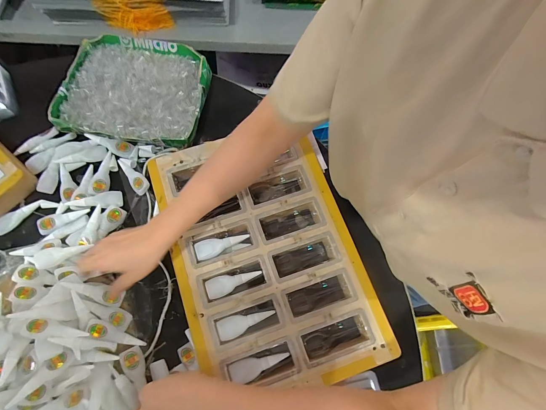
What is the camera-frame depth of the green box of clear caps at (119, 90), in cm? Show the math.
Edge pixels: (62, 81), (205, 102)
True size across the line of sight ≈ 27.6 cm
Size in pixels = √((205 - 62)² + (102 - 81)²) = 145 px
Focal length ≈ 270 px
Depth = focal length × true size / size in pixels = 270 × 27.6 / 145 = 51.4 cm
